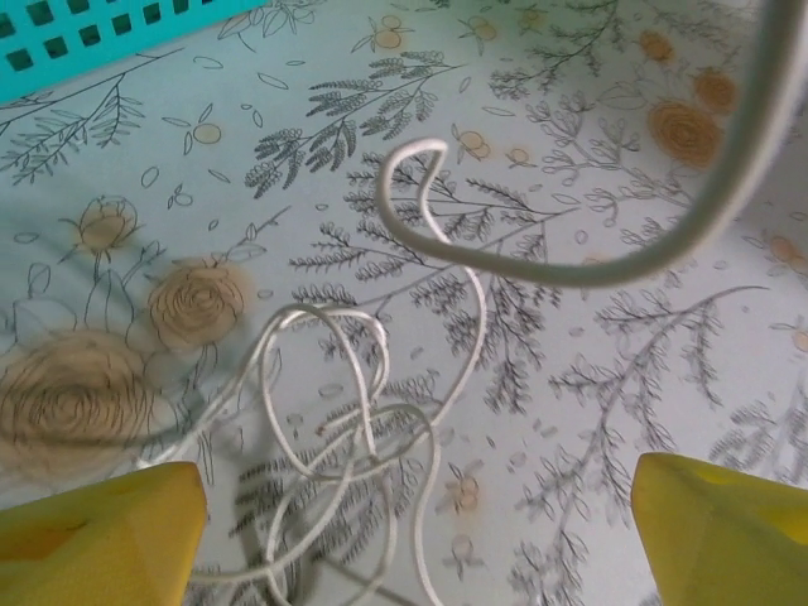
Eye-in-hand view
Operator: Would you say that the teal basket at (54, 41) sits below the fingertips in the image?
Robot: No.
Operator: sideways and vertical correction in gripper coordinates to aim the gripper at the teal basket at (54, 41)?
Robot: Left: 4.3 inches / up: 3.1 inches.
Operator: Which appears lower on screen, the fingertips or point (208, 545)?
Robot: Point (208, 545).
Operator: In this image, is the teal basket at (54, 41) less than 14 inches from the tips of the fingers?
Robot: Yes.
